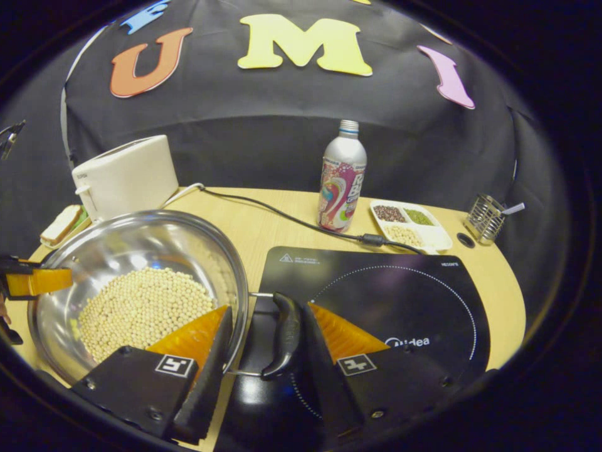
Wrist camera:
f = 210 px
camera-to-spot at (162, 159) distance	33.9 centimetres
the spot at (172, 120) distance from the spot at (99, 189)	35.9 centimetres
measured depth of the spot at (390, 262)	20.6 centimetres
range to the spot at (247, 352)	12.4 centimetres
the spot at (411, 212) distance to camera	40.3 centimetres
